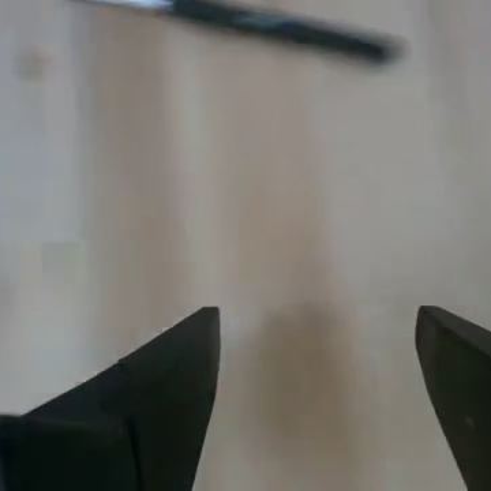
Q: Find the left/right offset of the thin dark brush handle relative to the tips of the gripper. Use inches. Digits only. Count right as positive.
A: -0.6
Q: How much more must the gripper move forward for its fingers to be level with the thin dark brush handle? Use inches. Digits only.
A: 2.7
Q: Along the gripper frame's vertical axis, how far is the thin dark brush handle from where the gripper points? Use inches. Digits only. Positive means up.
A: 3.0
